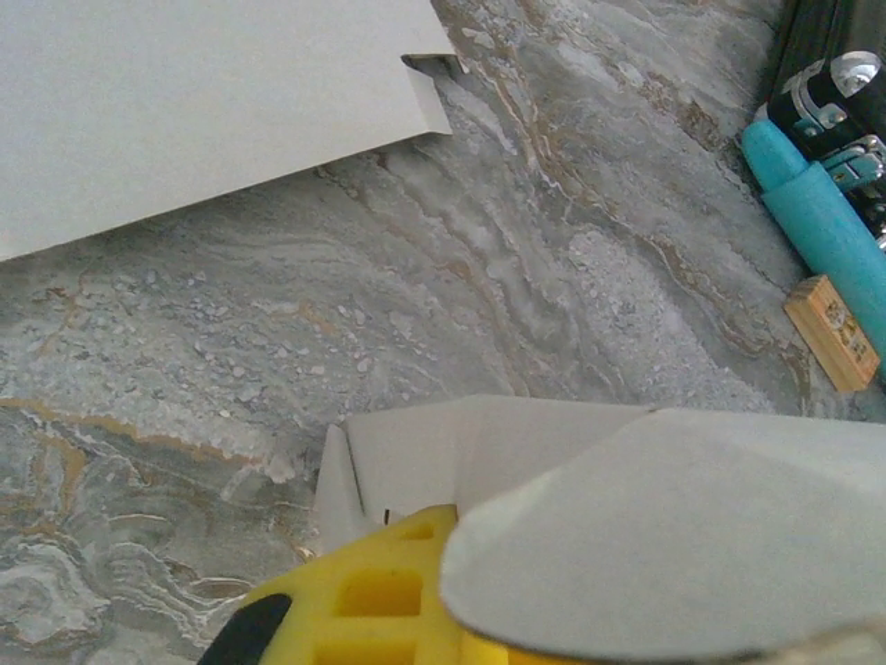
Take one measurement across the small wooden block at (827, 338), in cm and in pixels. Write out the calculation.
Real size ≈ 3.1 cm
Opposite edges: (811, 350), (856, 320)
Apparent size = √((856 − 811)² + (350 − 320)²) = 54 px
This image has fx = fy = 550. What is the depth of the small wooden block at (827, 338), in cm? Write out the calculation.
Distance from the camera = focal length × real size / apparent size = 550 × 3.1 / 54 = 31.6 cm
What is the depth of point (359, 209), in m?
0.199
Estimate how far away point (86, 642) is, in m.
0.137
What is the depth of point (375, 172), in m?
0.206
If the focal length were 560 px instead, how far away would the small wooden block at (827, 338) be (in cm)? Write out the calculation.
Distance from the camera = focal length × real size / apparent size = 560 × 3.1 / 54 = 32.1 cm
